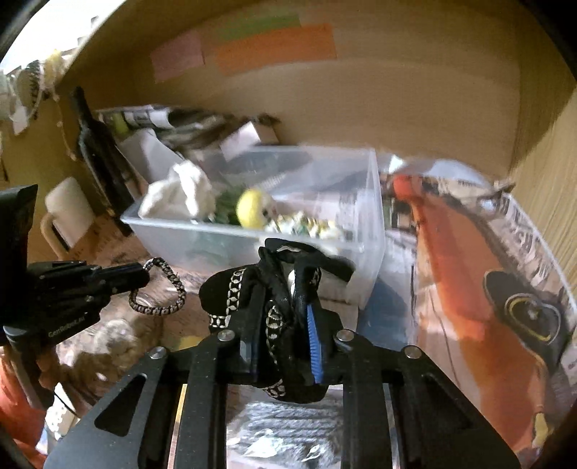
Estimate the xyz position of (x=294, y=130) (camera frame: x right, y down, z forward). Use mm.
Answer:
(19, -185, 349)

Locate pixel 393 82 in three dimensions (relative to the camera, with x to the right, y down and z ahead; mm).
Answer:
(160, -228, 235)

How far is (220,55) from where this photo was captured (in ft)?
0.924

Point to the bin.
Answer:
[371, 224]

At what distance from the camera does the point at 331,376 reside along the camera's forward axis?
0.204 feet

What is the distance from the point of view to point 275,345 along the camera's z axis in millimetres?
89

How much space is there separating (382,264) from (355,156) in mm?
128

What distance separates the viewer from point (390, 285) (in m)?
0.188

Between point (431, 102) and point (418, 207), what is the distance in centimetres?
16.7

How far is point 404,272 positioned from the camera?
0.640 feet

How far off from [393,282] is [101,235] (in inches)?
18.43

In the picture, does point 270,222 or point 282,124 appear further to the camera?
point 282,124

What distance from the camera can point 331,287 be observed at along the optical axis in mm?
173

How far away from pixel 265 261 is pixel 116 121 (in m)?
0.380

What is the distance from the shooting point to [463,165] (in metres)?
0.262

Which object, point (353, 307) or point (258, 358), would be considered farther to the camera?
point (353, 307)

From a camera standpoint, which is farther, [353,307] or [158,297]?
[158,297]

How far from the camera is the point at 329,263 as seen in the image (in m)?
0.136

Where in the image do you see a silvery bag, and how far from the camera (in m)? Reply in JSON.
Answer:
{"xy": [281, 429], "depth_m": 0.095}
